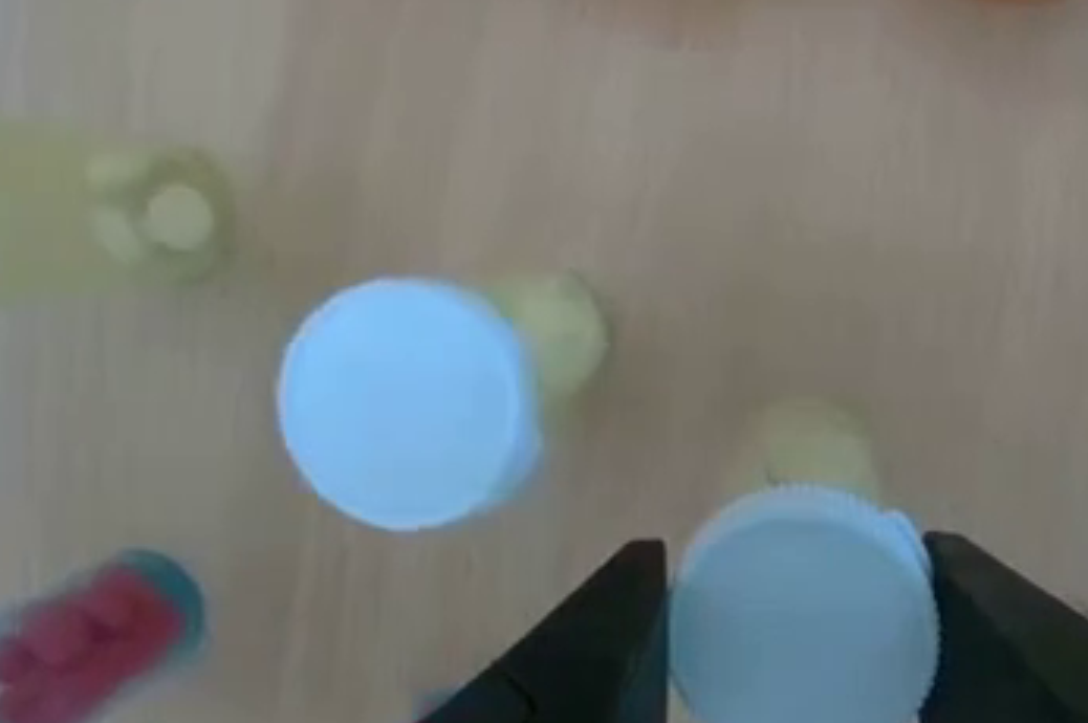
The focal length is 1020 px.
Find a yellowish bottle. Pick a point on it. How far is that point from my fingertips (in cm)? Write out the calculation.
Where the fingertips would meet: at (778, 583), depth ≈ 10.9 cm
Yellowish bottle: at (803, 620), depth ≈ 9.1 cm
Forward = object depth - fingertip depth = 9.1 - 10.9 = -1.8 cm
Right of the fingertips ≈ 0.1 cm
Down from the fingertips ≈ 0.0 cm
Distance = √(forward² + right² + down²) = √((-1.8)² + 0.1² + 0.0²) = 1.8 cm
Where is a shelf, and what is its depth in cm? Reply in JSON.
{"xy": [1048, 312], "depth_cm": 15.6}
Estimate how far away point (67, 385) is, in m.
0.185
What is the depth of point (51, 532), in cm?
19.1
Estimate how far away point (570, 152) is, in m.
0.161
